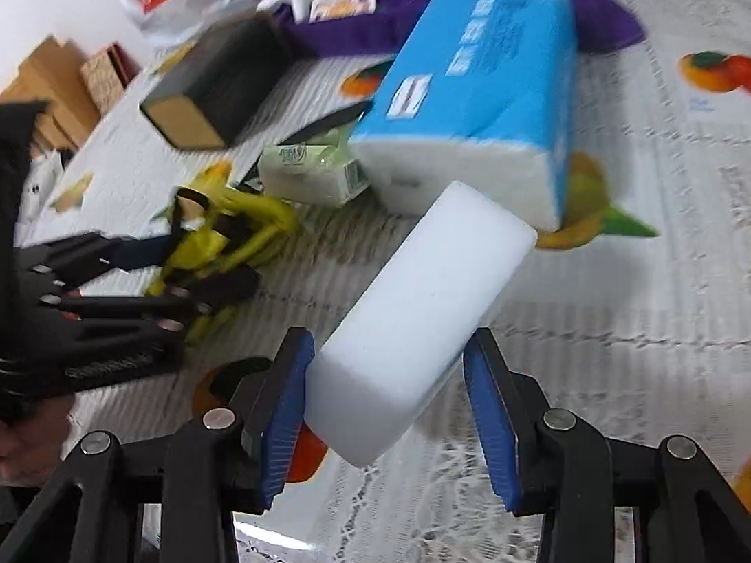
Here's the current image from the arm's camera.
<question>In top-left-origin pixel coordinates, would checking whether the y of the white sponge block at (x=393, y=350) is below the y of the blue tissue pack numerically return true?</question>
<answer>no</answer>
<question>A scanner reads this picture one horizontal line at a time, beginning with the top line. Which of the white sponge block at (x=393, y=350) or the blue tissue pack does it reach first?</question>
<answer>the blue tissue pack</answer>
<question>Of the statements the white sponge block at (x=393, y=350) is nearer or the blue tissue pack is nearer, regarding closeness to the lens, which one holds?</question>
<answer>the white sponge block is nearer</answer>
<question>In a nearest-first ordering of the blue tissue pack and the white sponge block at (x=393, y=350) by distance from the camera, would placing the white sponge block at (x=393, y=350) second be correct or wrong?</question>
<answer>wrong</answer>
